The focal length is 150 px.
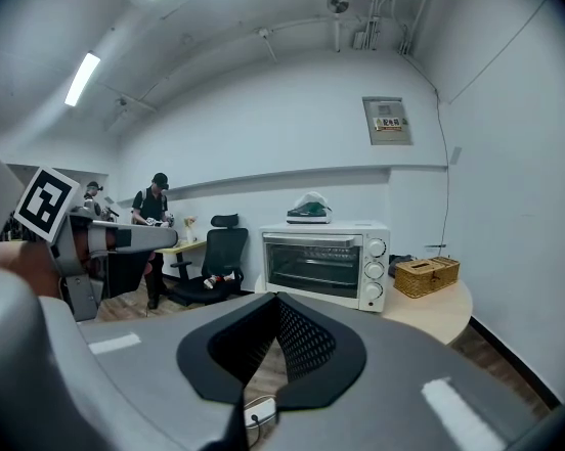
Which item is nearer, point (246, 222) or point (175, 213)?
point (246, 222)

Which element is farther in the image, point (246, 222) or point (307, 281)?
point (246, 222)

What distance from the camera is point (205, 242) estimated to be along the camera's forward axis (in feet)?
5.812

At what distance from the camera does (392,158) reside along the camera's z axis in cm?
118.8

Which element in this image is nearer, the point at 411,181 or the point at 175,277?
the point at 411,181

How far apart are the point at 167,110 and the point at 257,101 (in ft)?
5.637

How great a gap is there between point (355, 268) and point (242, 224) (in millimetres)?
1473

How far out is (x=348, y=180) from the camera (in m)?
1.416

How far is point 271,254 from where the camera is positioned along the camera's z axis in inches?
22.71

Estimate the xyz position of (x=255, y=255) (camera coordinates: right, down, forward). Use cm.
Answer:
(-30.7, 33.9, 172.3)

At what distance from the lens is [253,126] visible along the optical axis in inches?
58.15

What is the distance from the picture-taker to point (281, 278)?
569 millimetres

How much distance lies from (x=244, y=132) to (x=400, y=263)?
5.827 feet

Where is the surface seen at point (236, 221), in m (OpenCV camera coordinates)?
(-0.513, -0.045, 1.697)

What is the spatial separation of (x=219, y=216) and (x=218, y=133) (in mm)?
1002

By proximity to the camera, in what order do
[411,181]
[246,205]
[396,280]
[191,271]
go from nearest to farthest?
[396,280] → [411,181] → [246,205] → [191,271]

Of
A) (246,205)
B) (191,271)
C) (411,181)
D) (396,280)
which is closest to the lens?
(396,280)

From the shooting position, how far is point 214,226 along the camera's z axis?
5.603 feet

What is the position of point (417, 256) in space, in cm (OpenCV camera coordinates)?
(132.0, 31.2, 123.2)

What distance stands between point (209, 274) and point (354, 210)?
1615mm

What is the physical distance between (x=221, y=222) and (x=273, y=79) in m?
1.799

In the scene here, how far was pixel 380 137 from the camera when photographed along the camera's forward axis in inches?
47.42

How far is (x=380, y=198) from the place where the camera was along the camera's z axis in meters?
1.358
